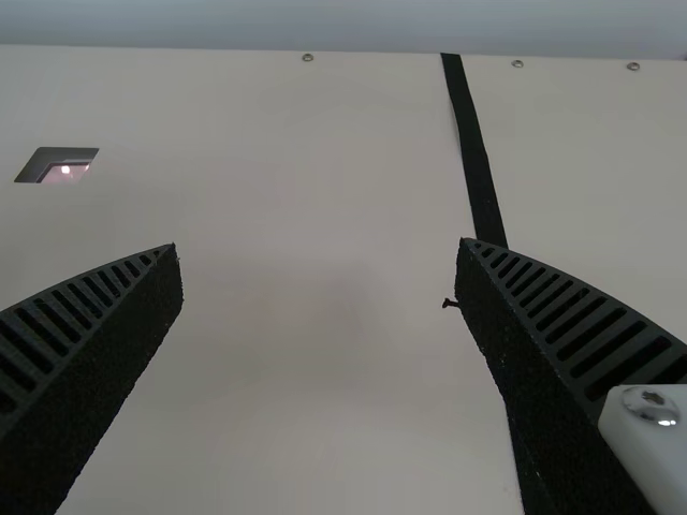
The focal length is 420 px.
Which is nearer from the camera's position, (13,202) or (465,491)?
(465,491)

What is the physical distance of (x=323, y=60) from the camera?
0.51 metres

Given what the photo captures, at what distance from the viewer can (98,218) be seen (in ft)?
1.17

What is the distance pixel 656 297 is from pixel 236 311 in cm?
30.9

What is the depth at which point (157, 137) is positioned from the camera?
1.373 feet

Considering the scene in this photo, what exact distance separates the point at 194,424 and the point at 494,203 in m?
0.29

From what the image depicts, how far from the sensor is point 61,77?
0.49 meters

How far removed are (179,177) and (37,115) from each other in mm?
202

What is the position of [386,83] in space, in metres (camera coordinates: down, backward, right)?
(-0.197, -0.476, 0.048)

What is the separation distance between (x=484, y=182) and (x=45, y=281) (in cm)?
36.9

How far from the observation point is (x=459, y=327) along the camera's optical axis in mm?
294

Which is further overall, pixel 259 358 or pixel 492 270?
pixel 259 358

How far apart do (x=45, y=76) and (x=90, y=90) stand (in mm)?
70

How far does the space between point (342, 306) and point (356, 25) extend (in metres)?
0.41

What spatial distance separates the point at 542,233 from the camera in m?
0.35

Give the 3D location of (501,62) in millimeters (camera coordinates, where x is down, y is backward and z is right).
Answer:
(-233, -502, 189)

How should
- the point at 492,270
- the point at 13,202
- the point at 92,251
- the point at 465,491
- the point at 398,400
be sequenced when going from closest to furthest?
the point at 492,270 < the point at 465,491 < the point at 398,400 < the point at 92,251 < the point at 13,202

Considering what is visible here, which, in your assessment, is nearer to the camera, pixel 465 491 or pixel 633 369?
pixel 633 369

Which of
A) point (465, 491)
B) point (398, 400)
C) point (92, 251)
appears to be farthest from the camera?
point (92, 251)

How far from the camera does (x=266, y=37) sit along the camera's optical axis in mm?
550

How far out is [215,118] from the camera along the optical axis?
0.44 metres

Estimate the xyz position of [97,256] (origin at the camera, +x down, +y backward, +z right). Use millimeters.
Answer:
(0, -332, -196)

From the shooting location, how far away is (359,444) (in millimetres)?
248
